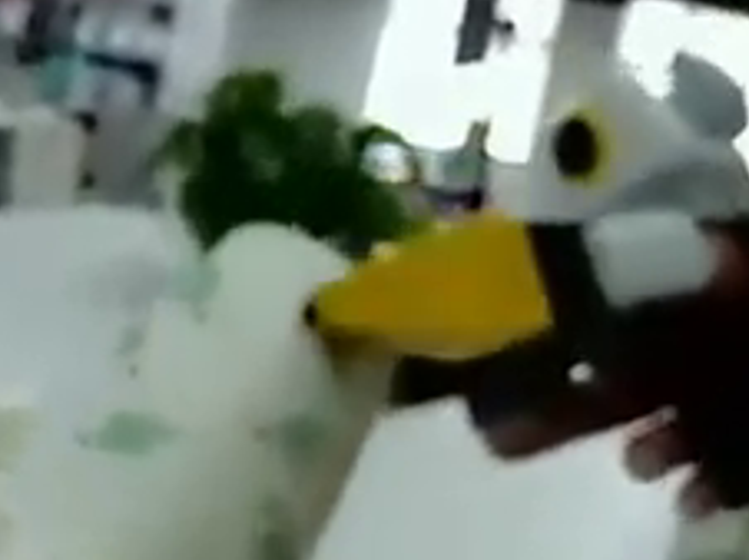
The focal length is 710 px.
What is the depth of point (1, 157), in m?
2.742
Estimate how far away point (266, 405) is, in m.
0.131
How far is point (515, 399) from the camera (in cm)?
22.1
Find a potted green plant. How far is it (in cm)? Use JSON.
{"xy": [260, 157], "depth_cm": 79.7}
